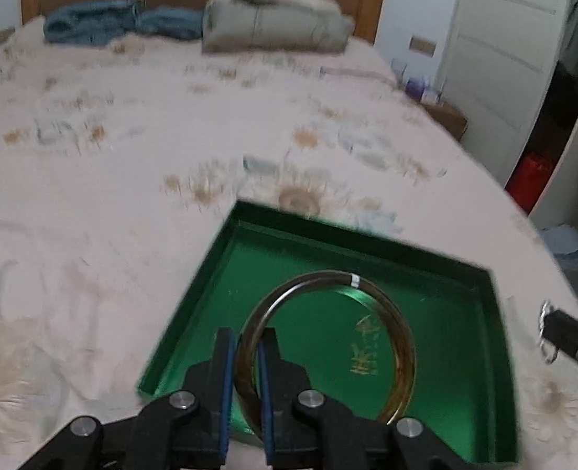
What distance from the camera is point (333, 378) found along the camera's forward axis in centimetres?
23.5

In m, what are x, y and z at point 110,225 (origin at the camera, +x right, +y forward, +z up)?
(-0.190, 0.307, 0.012)

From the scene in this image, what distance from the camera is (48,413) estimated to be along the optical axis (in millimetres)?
156

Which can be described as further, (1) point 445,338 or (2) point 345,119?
(2) point 345,119

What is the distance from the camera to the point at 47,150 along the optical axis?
404 millimetres

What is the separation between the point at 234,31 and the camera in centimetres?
92.4

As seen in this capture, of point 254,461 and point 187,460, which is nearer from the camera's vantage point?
point 187,460

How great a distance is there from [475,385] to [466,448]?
0.065 meters

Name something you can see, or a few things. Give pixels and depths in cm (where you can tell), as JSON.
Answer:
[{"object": "grey-beige jacket", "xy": [272, 24], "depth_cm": 93.7}, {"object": "amber bangle", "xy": [401, 344]}]

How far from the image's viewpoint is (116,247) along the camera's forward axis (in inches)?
11.25

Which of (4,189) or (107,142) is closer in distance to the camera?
(4,189)

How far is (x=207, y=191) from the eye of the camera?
0.380m

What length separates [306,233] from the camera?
1.111 feet

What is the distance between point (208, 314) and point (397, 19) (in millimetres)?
1790

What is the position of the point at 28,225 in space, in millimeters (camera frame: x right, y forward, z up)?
(-298, 281, 16)

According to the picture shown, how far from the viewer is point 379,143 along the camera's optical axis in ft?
1.962

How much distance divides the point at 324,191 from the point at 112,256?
0.897ft

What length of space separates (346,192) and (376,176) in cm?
9.1
